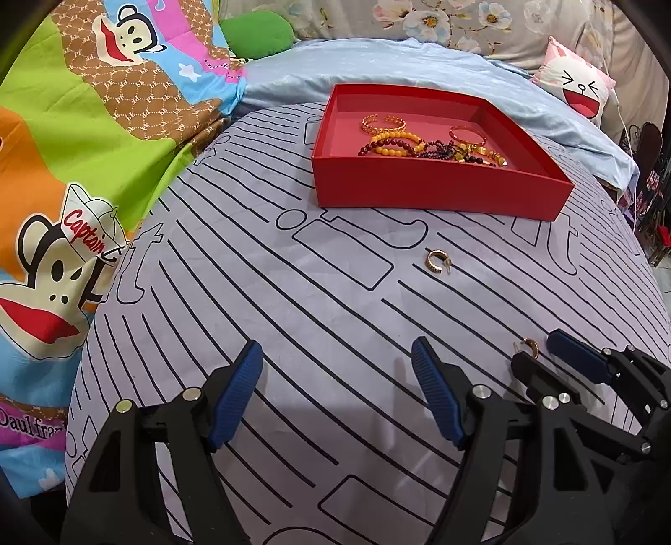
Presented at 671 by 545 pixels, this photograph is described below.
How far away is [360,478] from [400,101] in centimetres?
43.0

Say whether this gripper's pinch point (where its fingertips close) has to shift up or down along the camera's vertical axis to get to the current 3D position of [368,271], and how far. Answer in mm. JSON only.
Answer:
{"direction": "up", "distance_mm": 36}

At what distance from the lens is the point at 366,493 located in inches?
3.76

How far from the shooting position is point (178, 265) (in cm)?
18.7

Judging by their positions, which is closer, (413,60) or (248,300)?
(248,300)

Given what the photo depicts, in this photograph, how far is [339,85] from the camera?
306 mm

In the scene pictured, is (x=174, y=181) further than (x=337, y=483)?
Yes

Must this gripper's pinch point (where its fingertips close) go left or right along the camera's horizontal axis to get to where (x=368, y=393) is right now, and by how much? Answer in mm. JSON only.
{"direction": "right", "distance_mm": 18}

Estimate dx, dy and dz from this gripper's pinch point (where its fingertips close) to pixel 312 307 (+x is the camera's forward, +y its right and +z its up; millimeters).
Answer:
(31, -14, 13)

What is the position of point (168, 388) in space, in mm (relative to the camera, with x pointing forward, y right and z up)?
(131, -109, -76)

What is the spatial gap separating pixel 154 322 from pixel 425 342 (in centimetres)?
18.4

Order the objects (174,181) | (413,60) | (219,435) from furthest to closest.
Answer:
(413,60) → (174,181) → (219,435)

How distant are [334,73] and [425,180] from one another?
1.318ft

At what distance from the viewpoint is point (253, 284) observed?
17.3cm

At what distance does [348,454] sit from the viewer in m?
0.109

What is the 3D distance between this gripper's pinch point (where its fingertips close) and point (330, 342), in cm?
1.9

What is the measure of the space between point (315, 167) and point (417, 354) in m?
0.142

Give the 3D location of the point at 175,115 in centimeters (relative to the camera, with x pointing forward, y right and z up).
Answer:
(32.5, -28.0, 27.6)

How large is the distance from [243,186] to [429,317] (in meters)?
0.211

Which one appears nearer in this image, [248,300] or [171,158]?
[248,300]

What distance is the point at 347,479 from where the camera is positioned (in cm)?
10.1

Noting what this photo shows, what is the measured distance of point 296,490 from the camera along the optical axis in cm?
9.8

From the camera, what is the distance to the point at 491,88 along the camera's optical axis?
0.407 metres

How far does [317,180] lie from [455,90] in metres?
0.430

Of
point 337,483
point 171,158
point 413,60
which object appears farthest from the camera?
point 413,60

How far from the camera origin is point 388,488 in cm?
9.6

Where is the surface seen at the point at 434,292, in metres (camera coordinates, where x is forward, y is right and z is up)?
(0.161, 0.066, -0.013)
